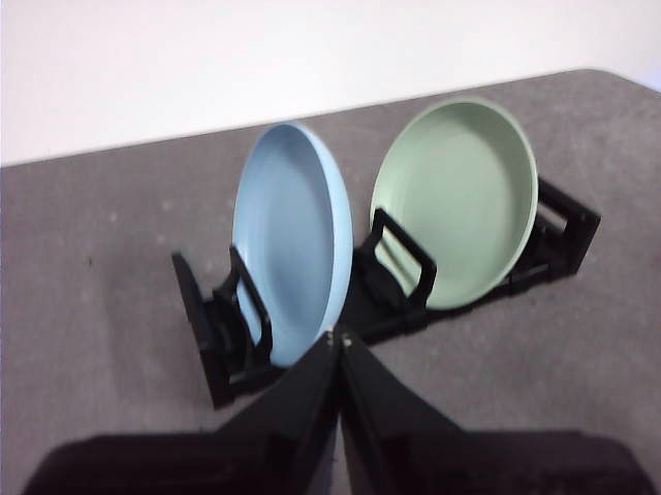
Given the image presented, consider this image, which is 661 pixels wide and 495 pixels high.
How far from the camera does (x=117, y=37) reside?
632 millimetres

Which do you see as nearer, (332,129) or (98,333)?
(98,333)

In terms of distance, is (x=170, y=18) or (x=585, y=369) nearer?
(x=585, y=369)

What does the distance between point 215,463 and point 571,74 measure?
3.702ft

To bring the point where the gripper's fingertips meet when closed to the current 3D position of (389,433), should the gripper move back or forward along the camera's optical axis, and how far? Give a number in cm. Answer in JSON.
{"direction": "back", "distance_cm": 5.6}

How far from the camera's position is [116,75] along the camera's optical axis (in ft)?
2.158

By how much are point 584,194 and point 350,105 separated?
0.412 metres

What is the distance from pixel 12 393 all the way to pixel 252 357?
19.9 cm

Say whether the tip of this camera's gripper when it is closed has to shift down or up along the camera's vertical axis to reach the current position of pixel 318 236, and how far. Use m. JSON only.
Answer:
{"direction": "up", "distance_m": 0.036}

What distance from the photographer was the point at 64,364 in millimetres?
410

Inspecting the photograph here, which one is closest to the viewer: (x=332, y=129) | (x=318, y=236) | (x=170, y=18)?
(x=318, y=236)

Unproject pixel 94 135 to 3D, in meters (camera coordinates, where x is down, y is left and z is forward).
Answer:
(-0.166, 0.358, 0.691)

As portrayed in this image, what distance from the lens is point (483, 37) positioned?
864 mm

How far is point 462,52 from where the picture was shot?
0.864 meters

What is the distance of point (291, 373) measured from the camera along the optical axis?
0.332 ft

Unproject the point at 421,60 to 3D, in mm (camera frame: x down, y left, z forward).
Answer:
(-336, -149, 840)

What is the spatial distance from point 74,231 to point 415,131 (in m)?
0.406

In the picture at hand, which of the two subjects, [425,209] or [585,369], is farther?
[425,209]

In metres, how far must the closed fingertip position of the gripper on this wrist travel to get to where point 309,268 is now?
0.256

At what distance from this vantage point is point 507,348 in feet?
1.413

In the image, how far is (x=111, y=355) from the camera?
0.419 meters

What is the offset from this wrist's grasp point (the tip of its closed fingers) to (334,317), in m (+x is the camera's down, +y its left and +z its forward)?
(0.023, 0.003, 0.204)

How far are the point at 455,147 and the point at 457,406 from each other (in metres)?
0.240

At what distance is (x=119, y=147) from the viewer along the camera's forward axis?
709 mm

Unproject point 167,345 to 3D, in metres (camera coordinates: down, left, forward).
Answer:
(0.089, 0.155, 0.428)

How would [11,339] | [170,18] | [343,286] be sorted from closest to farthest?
[343,286] → [11,339] → [170,18]

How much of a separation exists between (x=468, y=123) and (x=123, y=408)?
39.3 centimetres
